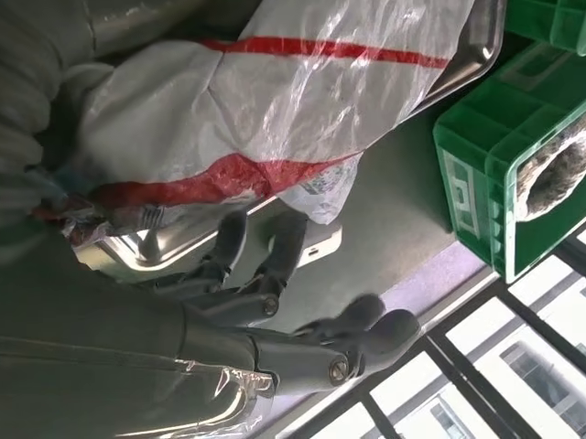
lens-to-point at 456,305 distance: 2.64 meters
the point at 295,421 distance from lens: 2.41 meters
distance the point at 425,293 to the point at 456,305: 0.35 meters
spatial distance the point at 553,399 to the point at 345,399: 1.26 meters
